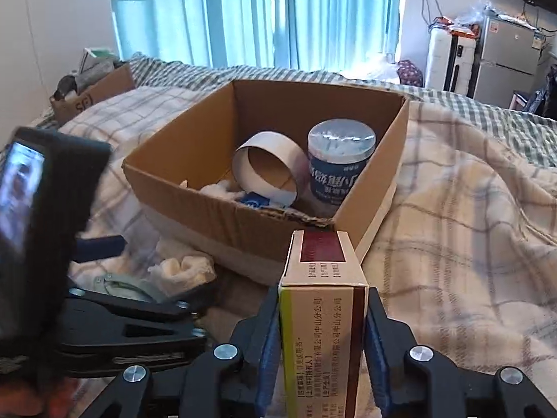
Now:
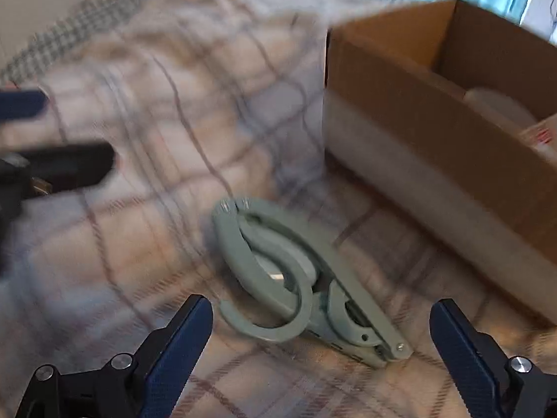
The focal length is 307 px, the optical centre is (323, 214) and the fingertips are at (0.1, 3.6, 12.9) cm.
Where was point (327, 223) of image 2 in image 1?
[163, 277]
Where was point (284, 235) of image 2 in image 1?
[133, 290]
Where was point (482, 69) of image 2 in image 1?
[269, 125]
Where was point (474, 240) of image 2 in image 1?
[230, 260]
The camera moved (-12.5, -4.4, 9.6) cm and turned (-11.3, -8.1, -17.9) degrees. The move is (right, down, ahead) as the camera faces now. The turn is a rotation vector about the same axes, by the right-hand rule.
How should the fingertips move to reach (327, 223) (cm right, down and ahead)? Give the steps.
Same point in image 1: (163, 277)
Lens distortion: too large to triangulate
Depth by eye ≈ 19.7 cm
Right of the camera = (x - centre x) · depth / focal length = (327 - 323) · 19.7 / 307 = 0.3 cm
Down from the camera = (y - centre y) · depth / focal length = (223 - 214) · 19.7 / 307 = 0.6 cm
From the fingertips = (right, down, depth) - fingertips = (0.3, 0.6, 19.7) - (0.1, 3.6, 12.9) = (0.2, -3.0, 6.8) cm
Between the fingers? no
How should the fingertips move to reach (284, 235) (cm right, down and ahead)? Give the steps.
Same point in image 1: (133, 290)
Lens distortion: too large to triangulate
Depth by eye ≈ 17.3 cm
Right of the camera = (x - centre x) · depth / focal length = (284 - 323) · 17.3 / 307 = -2.2 cm
Down from the camera = (y - centre y) · depth / focal length = (235 - 214) · 17.3 / 307 = 1.2 cm
From the fingertips = (right, down, depth) - fingertips = (-2.2, 1.2, 17.3) - (0.1, 3.6, 12.9) = (-2.3, -2.4, 4.4) cm
Between the fingers? no
